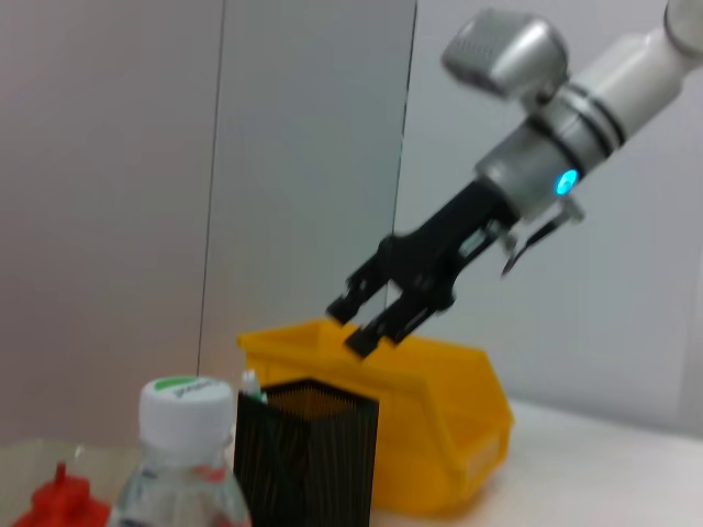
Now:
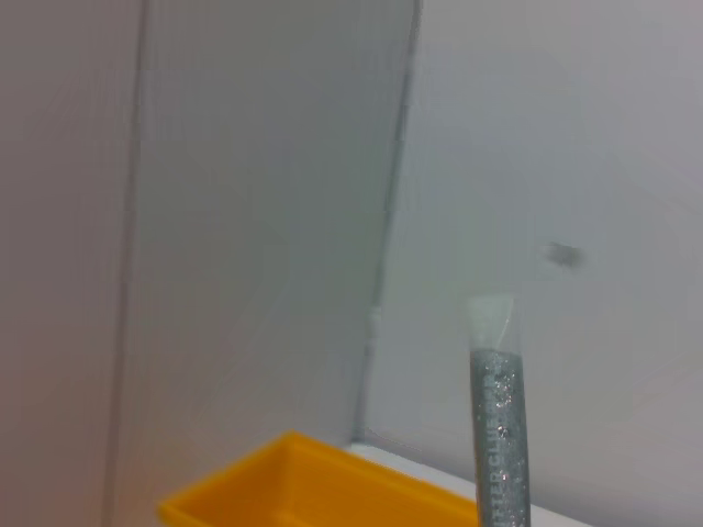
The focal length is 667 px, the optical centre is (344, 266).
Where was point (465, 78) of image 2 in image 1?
[447, 81]
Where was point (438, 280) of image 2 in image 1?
hidden
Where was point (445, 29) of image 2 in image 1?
[430, 45]
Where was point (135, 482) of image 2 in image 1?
[220, 348]
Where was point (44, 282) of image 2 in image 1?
[165, 196]
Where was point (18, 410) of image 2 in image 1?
[152, 275]
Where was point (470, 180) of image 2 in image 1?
[457, 158]
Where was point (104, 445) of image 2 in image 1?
[201, 315]
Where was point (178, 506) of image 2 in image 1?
[252, 339]
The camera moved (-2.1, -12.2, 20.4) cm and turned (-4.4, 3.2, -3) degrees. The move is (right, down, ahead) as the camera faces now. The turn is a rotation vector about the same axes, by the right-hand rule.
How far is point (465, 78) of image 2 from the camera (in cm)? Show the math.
In image 1: (447, 81)
Lens distortion: small
With the camera's turn undone = (447, 81) rotated by (4.4, -3.2, 3) degrees = (422, 31)
Disparity in y = 31 - 78 = -47 px
Pixels from centre = 31 - 266 = -235 px
Depth = (focal length · move down - pixels from centre · move ahead) / disparity = (667 · (-12.2) - (-235) · 20.4) / (-47) = (-8137.4 - (-4794)) / (-47) = -3343.4 / (-47) = 71.1 cm
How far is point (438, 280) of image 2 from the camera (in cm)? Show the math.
In image 1: hidden, so can't triangulate
Depth by eye ≈ 74.8 cm
